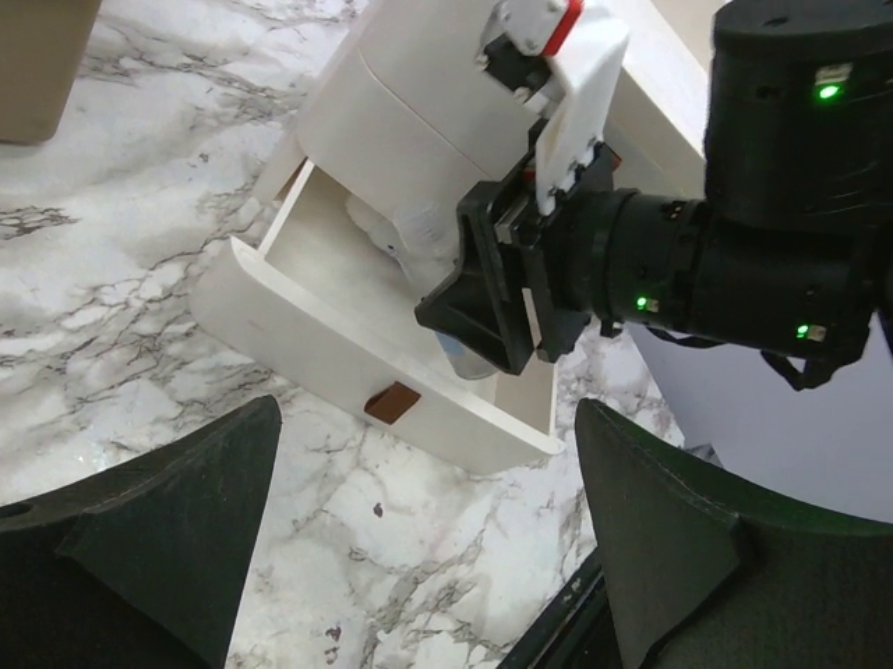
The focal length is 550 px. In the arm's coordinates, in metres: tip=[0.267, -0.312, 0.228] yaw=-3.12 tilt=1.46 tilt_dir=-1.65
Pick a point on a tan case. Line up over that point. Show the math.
Tan case: at (45, 34)
Going straight down, the gripper lands at: (180, 536)
Gap right in the image ≈ -0.135 m
Gap up in the image ≈ 0.184 m
Image right, in the arm's axes = (cos(yaw), sin(yaw)) = (cos(-3.12), sin(-3.12)) = (-1.000, -0.022)
Image up, in the arm's axes = (-sin(yaw), cos(yaw)) = (0.022, -1.000)
Move = gap right · image right + gap up · image up = -0.135 · (-1.000, -0.022) + 0.184 · (0.022, -1.000) = (0.139, -0.181) m
Target = tip + move = (0.267, -0.312) + (0.139, -0.181) = (0.406, -0.493) m
Distance to move = √(0.139² + (-0.181)²) = 0.228 m
Lined up to begin with (within 0.02 m)? 0.228 ≥ 0.02, so no
